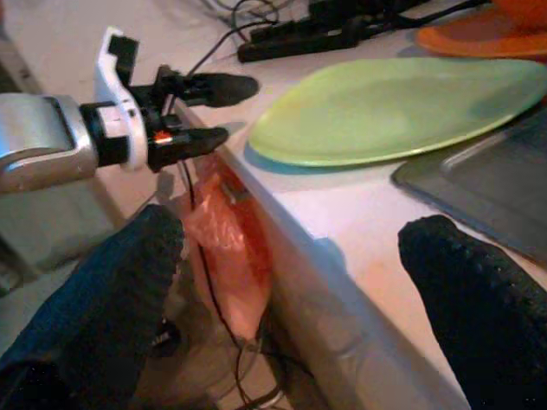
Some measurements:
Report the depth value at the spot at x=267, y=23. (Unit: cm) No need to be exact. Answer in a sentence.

The z-distance from the camera to the spot at x=267, y=23 is 73 cm.

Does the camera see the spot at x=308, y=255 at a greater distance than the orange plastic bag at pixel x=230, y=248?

Nope.

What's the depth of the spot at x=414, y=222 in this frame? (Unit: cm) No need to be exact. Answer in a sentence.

The distance from the camera to the spot at x=414, y=222 is 10 cm.

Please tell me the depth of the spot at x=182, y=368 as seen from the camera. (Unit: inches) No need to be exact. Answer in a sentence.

Measured from the camera, the spot at x=182, y=368 is 38 in away.

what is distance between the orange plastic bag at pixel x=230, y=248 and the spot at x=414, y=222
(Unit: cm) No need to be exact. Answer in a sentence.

The segment joining the orange plastic bag at pixel x=230, y=248 and the spot at x=414, y=222 has a length of 42 cm.

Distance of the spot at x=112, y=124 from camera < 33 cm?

Yep.

